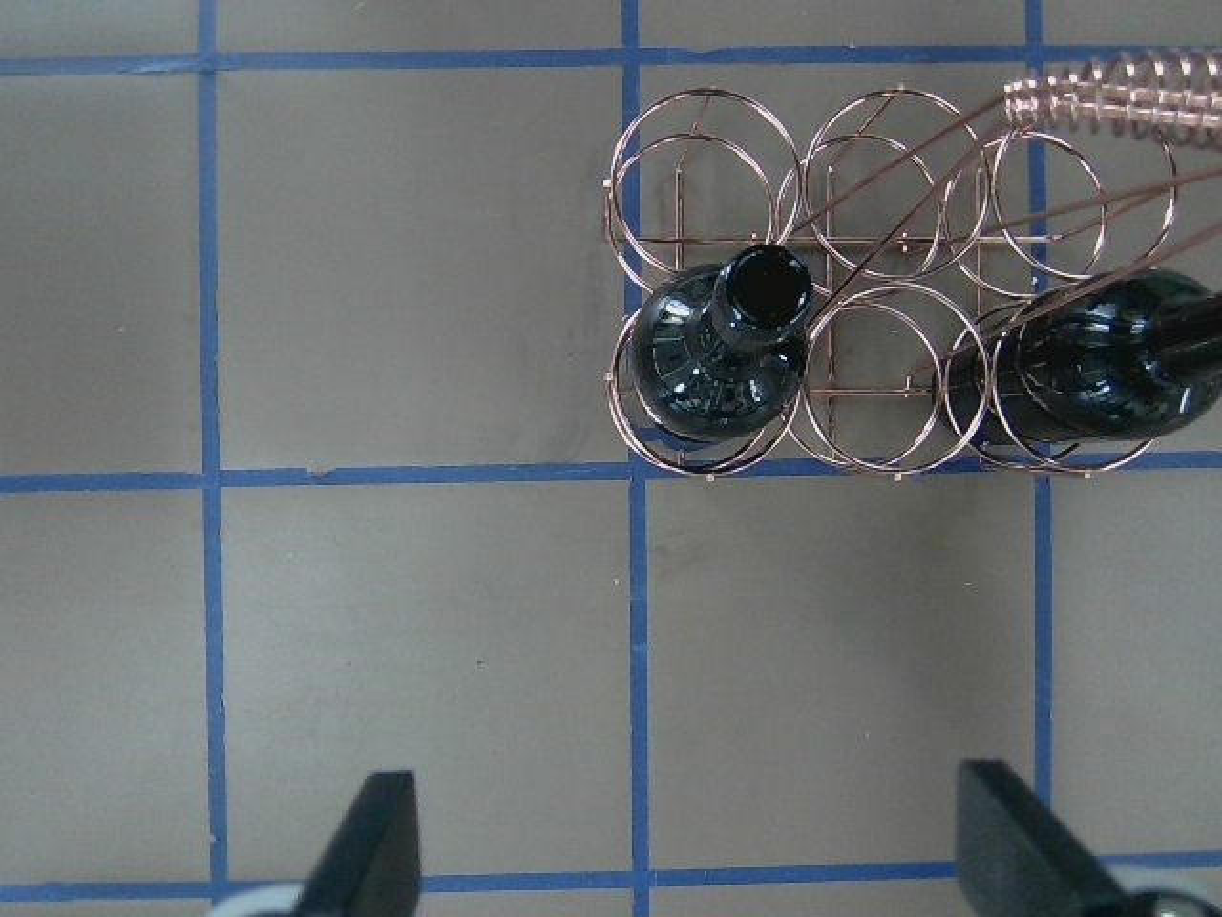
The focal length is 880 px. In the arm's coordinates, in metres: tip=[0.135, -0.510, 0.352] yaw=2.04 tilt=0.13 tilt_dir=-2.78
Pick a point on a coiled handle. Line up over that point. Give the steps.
Coiled handle: pixel (1152, 90)
Spot straight below the gripper: (630, 581)
Gap right in the picture ≈ 0.106 m
Gap up in the picture ≈ 0.138 m
Picture right, in the arm's axes = (cos(yaw), sin(yaw)) = (cos(2.04), sin(2.04)) = (-0.452, 0.892)
Picture up, in the arm's axes = (-sin(yaw), cos(yaw)) = (-0.892, -0.452)
Move = gap right * picture right + gap up * picture up = 0.106 * (-0.452, 0.892) + 0.138 * (-0.892, -0.452) = (-0.171, 0.032) m
New position = tip + move = (0.135, -0.510) + (-0.171, 0.032) = (-0.036, -0.478) m
Distance to move = sqrt((-0.171)^2 + 0.032^2) = 0.174 m
Lined up to begin with (within 0.02 m)? 0.174 >= 0.02, so no
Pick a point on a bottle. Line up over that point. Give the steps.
Bottle: pixel (749, 295)
Spot straight below the gripper: (630, 581)
Gap right in the picture ≈ 0.029 m
Gap up in the picture ≈ 0.110 m
Picture right, in the arm's axes = (cos(yaw), sin(yaw)) = (cos(2.04), sin(2.04)) = (-0.452, 0.892)
Picture up, in the arm's axes = (-sin(yaw), cos(yaw)) = (-0.892, -0.452)
Move = gap right * picture right + gap up * picture up = 0.029 * (-0.452, 0.892) + 0.110 * (-0.892, -0.452) = (-0.111, -0.024) m
New position = tip + move = (0.135, -0.510) + (-0.111, -0.024) = (0.024, -0.534) m
Distance to move = sqrt((-0.111)^2 + (-0.024)^2) = 0.114 m
Lined up to begin with (within 0.02 m)? 0.114 >= 0.02, so no
